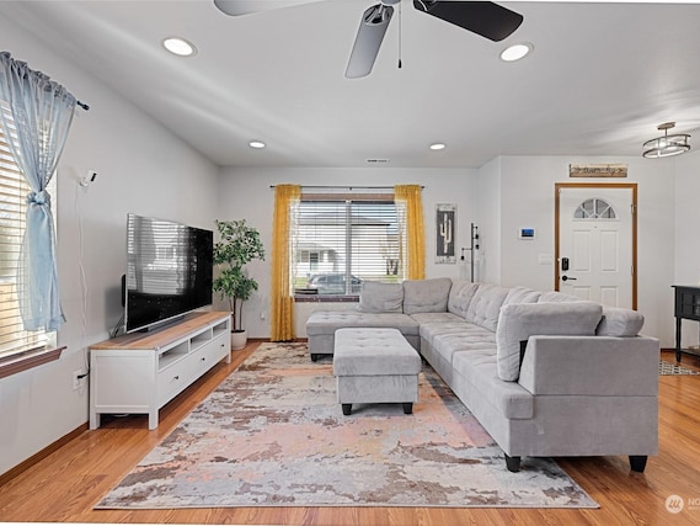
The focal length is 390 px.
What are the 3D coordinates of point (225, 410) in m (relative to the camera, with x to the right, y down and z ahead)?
(-0.97, 1.15, 3.10)

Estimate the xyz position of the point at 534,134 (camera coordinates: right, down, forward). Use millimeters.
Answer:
(1968, -1361, 4123)

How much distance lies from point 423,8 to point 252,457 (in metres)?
2.50

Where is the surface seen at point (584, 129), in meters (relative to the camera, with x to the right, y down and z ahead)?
(2.40, -1.35, 3.93)

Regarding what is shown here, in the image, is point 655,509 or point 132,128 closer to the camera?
point 655,509

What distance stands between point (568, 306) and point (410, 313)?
2.93 metres

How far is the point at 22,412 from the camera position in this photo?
2.27 metres

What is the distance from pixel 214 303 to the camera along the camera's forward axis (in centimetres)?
560

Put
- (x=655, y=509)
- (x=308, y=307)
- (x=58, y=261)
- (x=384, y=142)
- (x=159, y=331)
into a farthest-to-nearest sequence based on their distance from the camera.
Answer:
(x=308, y=307) → (x=384, y=142) → (x=159, y=331) → (x=58, y=261) → (x=655, y=509)

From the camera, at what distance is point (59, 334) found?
8.39ft

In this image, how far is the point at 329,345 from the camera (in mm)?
4546

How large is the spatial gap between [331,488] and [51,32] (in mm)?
3018

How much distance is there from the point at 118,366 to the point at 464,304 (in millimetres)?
3546

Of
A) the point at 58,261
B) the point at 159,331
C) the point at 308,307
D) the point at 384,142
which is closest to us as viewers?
the point at 58,261

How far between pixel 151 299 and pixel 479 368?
2607 millimetres

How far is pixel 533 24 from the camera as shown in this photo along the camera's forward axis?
2.17 m

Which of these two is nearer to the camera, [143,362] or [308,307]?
[143,362]

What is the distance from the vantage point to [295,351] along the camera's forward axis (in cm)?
502

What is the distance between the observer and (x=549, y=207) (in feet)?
16.2

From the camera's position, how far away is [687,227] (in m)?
4.74

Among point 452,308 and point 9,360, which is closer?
point 9,360

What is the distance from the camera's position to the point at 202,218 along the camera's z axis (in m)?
5.10

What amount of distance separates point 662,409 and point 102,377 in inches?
167
